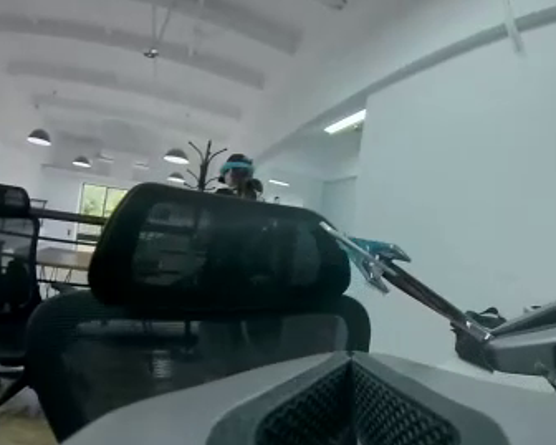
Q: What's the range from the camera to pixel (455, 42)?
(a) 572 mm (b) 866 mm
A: (b)
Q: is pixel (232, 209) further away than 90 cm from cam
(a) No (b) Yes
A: (a)
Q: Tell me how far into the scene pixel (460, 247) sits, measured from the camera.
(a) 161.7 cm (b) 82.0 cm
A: (b)
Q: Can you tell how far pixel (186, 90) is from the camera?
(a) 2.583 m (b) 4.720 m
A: (b)
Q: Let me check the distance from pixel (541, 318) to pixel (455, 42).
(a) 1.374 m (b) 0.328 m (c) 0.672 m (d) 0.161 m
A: (a)
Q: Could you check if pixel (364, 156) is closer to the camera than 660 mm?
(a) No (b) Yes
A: (a)
